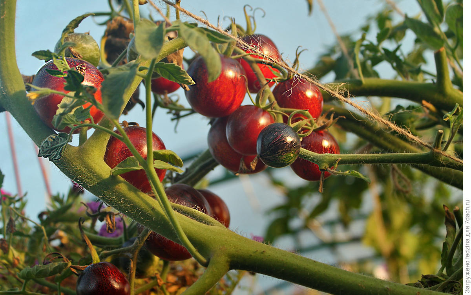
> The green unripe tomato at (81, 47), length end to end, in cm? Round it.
3 centimetres
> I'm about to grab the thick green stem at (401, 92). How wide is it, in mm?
13 millimetres
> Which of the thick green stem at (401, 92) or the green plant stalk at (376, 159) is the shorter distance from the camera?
the green plant stalk
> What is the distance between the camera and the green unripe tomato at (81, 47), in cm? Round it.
33 centimetres
